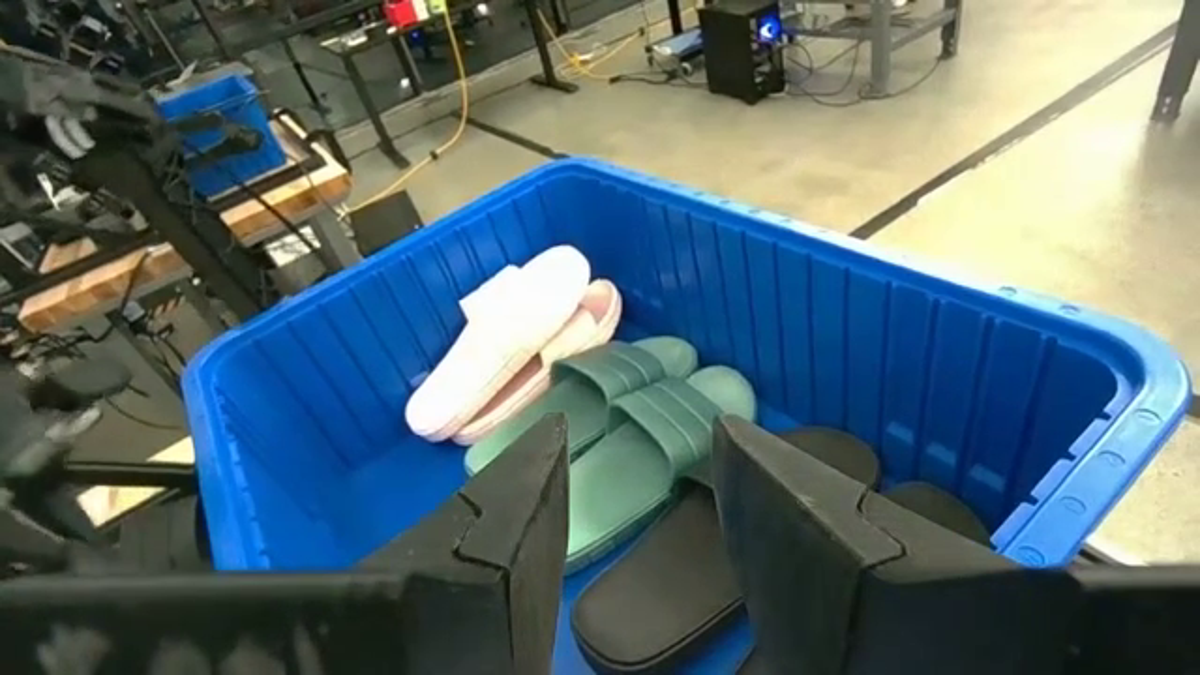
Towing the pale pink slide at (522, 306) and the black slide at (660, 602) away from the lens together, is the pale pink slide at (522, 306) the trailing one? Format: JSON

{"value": "no"}

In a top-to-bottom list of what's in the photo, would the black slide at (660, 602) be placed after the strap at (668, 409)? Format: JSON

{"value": "yes"}

